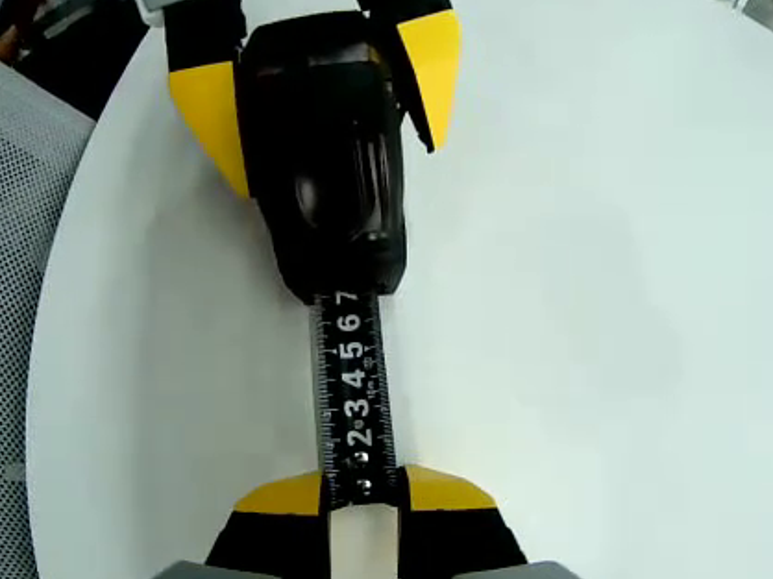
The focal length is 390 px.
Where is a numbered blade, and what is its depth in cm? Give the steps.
Position in the image: (348, 332)
Edge pixels: (317, 402), (387, 395)
Apparent size = sqrt((387 - 317)^2 + (402 - 395)^2) = 70 px
Actual size ≈ 2.3 cm
Depth = focal length * actual size / apparent size = 390 * 2.3 / 70 = 12.8 cm
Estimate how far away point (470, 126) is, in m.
0.18
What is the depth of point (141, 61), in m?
0.25
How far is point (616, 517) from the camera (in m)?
0.11
